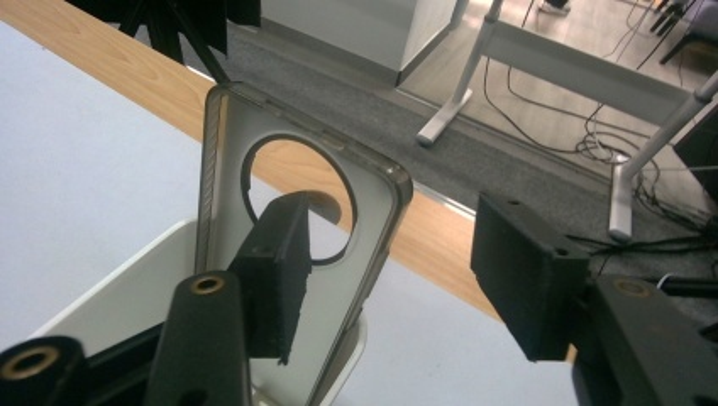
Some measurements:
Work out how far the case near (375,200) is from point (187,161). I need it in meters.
0.254 meters
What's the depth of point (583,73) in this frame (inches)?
54.0 inches
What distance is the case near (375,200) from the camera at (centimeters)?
12.0 centimeters
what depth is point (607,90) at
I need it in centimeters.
137.2 centimeters
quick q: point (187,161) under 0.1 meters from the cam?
no
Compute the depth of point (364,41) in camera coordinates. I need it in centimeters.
165.6 centimeters
